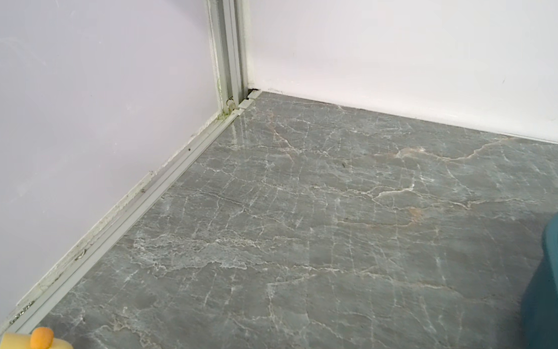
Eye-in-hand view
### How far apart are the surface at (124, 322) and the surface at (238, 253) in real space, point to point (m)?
approximately 0.090 metres

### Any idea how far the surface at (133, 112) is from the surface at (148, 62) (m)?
approximately 0.051 metres

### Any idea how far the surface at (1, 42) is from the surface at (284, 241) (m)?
approximately 0.237 metres

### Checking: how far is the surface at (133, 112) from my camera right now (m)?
approximately 0.350 metres

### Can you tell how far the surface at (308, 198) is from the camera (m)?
approximately 0.311 metres

